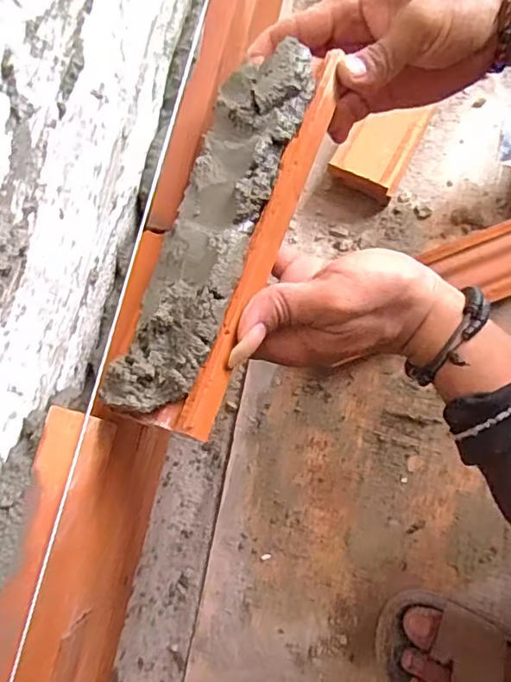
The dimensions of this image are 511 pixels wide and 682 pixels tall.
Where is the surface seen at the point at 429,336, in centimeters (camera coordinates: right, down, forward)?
(8.6, -0.2, 26.8)

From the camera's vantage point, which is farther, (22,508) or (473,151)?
(473,151)

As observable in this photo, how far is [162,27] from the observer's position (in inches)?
12.44

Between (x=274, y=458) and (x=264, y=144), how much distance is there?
27.9 centimetres

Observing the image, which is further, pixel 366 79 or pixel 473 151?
pixel 473 151

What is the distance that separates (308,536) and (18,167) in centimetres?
37.1

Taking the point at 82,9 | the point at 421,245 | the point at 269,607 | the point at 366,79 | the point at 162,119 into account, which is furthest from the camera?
the point at 421,245

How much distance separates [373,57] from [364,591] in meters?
0.40

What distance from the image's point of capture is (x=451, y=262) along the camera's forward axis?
47.9 centimetres

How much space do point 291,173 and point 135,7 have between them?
11.3 centimetres

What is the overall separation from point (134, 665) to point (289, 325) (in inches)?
13.83

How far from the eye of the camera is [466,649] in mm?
411

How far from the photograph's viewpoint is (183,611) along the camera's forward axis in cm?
45.6

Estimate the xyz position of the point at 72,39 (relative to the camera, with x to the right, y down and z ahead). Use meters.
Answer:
(-0.073, -0.121, 0.219)

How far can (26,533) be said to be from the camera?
0.23 meters

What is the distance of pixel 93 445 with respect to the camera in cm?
26.7

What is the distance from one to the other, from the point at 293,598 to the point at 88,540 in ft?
0.76

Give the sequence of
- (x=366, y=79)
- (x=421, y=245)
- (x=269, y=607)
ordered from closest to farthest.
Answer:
1. (x=366, y=79)
2. (x=269, y=607)
3. (x=421, y=245)

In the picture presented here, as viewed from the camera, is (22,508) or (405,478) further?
(405,478)

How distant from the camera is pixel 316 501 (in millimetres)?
465

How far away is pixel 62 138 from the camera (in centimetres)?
23.0

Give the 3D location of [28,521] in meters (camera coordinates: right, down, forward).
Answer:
(-0.098, 0.078, 0.235)

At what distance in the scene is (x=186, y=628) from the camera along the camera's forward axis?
45.1 centimetres
